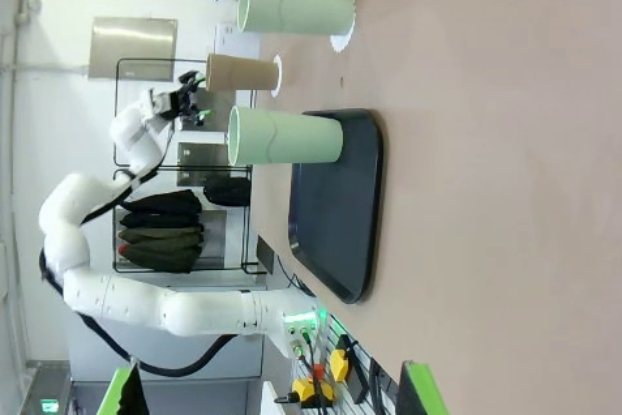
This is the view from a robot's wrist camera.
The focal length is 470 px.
[request] Estimate the cup seen at column 264, row 137's real width, not how big it looks in the image. In centimeters, please. Just the number.
[reply] 6.9
[request] Tell me the actual length of the cup seen at column 264, row 137. In centimeters, please. Just the number.
[reply] 17.1
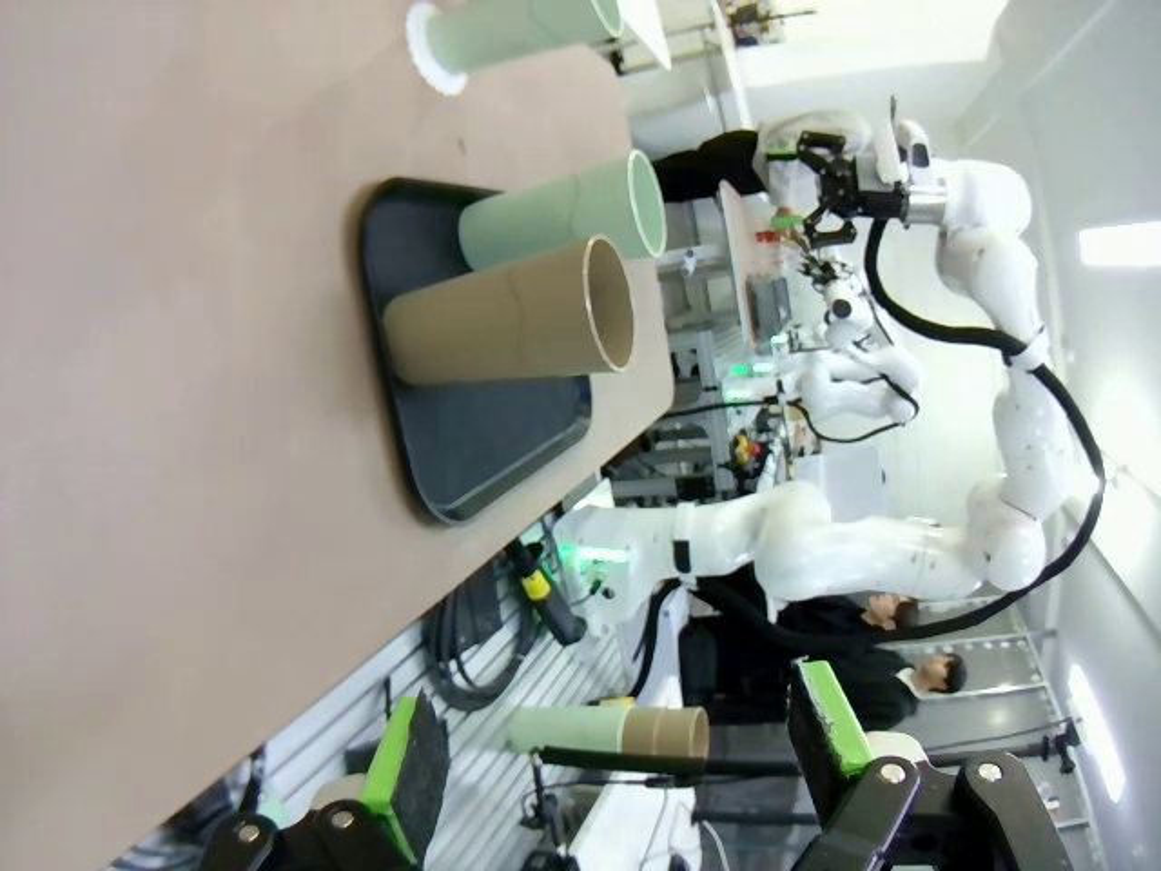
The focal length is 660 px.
[request] Estimate the tan cup seen at column 546, row 316's real width, not how big it looks in the image. In centimeters, please. Just the number.
[reply] 7.0
[request] Tell me the actual length of the tan cup seen at column 546, row 316. In centimeters, please. Just the number.
[reply] 16.5
